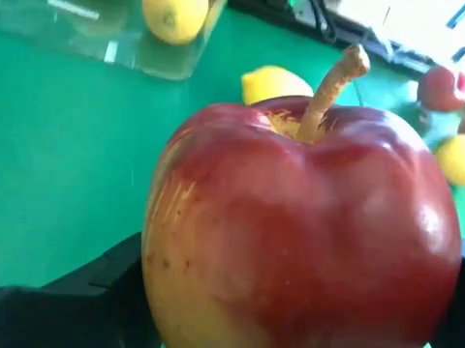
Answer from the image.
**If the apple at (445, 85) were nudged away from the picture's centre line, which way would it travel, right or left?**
Right.

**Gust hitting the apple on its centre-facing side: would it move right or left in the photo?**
Right.

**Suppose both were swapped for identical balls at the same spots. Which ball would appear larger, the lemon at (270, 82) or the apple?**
The lemon.

